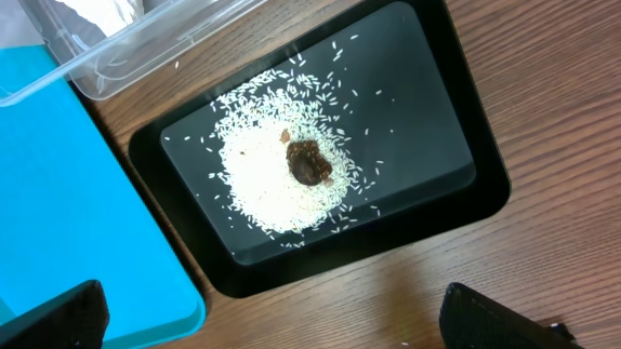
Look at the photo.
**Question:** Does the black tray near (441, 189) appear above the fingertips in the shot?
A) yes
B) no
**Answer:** A)

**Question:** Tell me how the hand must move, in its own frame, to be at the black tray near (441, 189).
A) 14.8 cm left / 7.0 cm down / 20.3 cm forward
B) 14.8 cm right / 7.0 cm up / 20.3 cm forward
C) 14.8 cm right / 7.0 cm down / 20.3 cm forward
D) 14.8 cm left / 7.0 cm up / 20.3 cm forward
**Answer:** C)

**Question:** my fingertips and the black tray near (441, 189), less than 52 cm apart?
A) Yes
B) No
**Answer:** A)

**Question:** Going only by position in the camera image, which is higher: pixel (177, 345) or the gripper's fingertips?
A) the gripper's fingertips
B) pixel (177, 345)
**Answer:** A)

